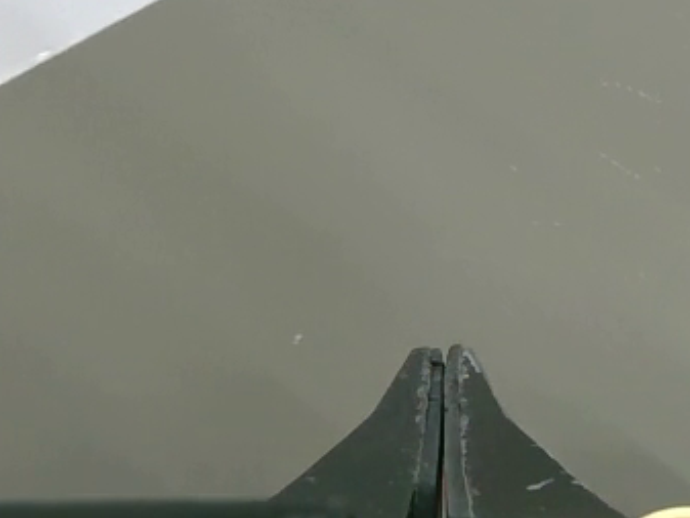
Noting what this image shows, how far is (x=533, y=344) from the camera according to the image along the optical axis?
0.269 metres

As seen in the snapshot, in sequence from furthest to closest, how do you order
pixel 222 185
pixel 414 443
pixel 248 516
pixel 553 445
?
1. pixel 222 185
2. pixel 553 445
3. pixel 414 443
4. pixel 248 516

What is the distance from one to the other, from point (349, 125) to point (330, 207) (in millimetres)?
40

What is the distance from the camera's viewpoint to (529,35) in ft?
1.169

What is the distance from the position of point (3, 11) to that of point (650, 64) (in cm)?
27.0

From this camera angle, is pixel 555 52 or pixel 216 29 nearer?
pixel 216 29

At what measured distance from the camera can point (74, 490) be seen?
0.219 metres

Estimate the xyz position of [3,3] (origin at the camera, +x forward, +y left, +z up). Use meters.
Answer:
(0.271, 0.109, 0.082)

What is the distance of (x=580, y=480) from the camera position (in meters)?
0.246

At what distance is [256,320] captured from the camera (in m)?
0.256

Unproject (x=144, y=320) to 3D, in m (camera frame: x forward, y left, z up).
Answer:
(0.249, 0.060, -0.019)

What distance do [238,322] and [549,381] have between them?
10.4cm

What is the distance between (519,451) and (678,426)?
198 millimetres

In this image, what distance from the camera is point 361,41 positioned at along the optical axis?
0.333 metres

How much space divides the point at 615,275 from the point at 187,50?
0.183 meters

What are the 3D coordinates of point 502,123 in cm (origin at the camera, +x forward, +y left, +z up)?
(32.3, -6.5, 5.5)

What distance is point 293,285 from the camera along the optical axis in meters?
0.265

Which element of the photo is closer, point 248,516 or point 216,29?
point 248,516

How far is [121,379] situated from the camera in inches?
9.36

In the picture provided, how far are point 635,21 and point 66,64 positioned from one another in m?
0.259

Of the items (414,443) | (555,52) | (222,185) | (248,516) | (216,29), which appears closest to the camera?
(248,516)

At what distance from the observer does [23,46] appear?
0.289m
